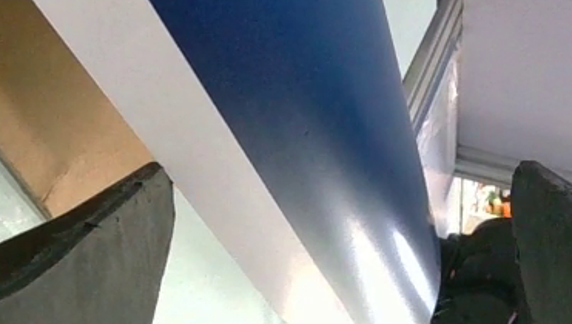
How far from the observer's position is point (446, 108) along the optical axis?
2.418ft

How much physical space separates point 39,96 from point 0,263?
0.365 ft

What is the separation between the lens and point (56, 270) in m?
0.093

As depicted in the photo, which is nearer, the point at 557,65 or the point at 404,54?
the point at 404,54

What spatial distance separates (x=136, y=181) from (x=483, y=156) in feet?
2.649

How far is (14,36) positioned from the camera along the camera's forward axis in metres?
0.181

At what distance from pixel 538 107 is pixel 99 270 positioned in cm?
74.4

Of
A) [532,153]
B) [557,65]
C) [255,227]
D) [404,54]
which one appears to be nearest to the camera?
[255,227]

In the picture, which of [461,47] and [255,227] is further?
[461,47]

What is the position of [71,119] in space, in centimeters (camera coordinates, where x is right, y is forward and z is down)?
(-6.5, 20.9, -1.3)

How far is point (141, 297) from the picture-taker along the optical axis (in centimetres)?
13.0

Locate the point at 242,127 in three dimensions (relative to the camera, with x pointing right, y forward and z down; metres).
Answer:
(-0.009, 0.140, -0.007)

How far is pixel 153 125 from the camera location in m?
0.132

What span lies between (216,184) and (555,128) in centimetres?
72.6

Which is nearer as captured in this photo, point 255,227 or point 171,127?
point 171,127

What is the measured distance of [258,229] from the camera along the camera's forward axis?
0.162 meters

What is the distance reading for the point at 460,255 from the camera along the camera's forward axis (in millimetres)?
494

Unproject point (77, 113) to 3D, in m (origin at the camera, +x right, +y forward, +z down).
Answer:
(-0.064, 0.211, -0.015)

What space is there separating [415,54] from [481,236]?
0.612 feet

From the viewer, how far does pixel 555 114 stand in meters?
0.769

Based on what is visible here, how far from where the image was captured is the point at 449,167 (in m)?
0.845

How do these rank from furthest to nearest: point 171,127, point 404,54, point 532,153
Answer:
point 532,153, point 404,54, point 171,127
